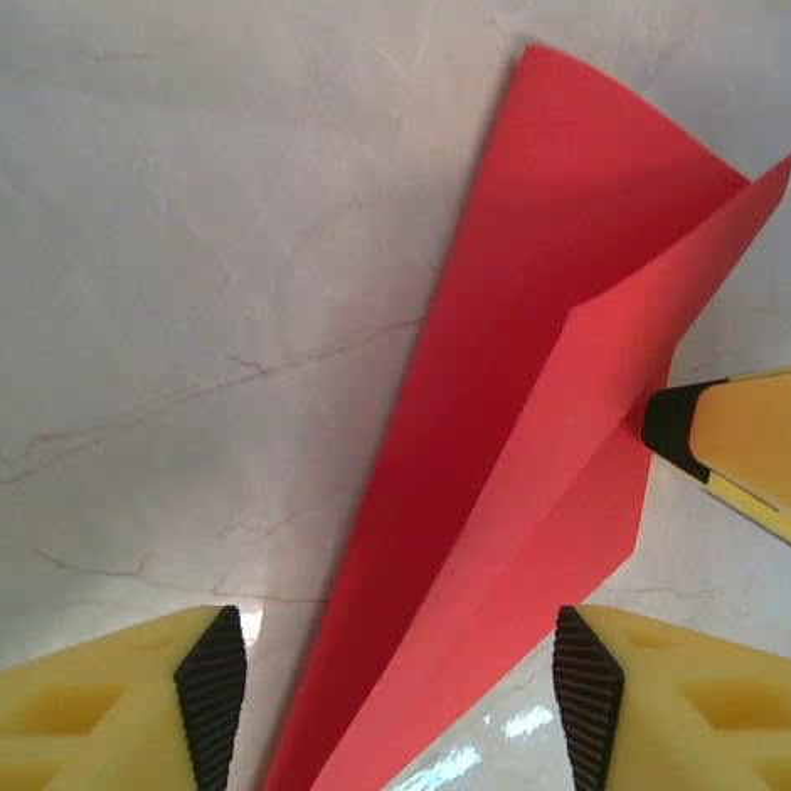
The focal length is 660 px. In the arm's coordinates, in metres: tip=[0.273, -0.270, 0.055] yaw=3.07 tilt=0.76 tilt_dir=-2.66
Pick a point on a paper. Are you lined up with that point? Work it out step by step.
Paper: pixel (512, 472)
Going straight down, the gripper lands at: (267, 567)
Error right in the picture ≈ 0.042 m
Error up in the picture ≈ 0.016 m
Picture right, in the arm's axes = (cos(yaw), sin(yaw)) = (cos(3.07), sin(3.07)) = (-0.997, 0.072)
Picture up, in the arm's axes = (-sin(yaw), cos(yaw)) = (-0.072, -0.997)
Move = error right × picture right + error up × picture up = 0.042 × (-0.997, 0.072) + 0.016 × (-0.072, -0.997) = (-0.043, -0.013) m
Target = tip + move = (0.273, -0.270) + (-0.043, -0.013) = (0.230, -0.283) m
Length of the move = √((-0.043)² + (-0.013)²) = 0.045 m
Lined up (within 0.02 m)? 0.045 ≥ 0.02, so no
